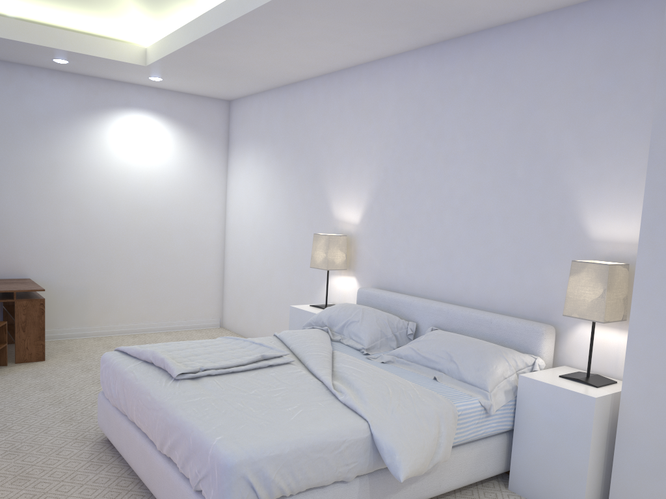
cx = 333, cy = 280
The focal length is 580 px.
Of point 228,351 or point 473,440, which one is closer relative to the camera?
point 473,440

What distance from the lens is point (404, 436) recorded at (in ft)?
7.67

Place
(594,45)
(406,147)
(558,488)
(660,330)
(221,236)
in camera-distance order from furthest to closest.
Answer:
(221,236) → (406,147) → (594,45) → (558,488) → (660,330)

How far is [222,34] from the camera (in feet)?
12.7

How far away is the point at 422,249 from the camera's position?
3955mm

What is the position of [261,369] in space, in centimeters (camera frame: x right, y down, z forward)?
(-36, 46, 295)

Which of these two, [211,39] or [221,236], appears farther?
[221,236]

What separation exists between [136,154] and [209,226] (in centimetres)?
106

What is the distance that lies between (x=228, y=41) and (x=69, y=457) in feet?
9.41

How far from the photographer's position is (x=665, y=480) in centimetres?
242

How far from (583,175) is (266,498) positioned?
2.24 m

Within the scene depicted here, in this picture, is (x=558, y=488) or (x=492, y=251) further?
(x=492, y=251)

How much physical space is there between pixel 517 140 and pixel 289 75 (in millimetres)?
2364

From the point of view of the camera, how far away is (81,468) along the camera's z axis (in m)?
2.90

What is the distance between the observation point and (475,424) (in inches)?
107

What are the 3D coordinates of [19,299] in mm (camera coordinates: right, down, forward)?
(-2505, 156, 4607)

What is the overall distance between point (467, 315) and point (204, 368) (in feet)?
5.16

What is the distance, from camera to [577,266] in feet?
9.03

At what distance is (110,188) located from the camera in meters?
5.63

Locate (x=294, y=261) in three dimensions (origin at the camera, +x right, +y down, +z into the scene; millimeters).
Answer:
(-355, -173, 5278)

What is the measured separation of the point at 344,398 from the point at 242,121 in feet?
13.9

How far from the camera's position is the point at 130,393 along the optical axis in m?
2.74

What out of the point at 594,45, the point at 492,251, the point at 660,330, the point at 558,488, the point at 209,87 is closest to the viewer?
the point at 660,330
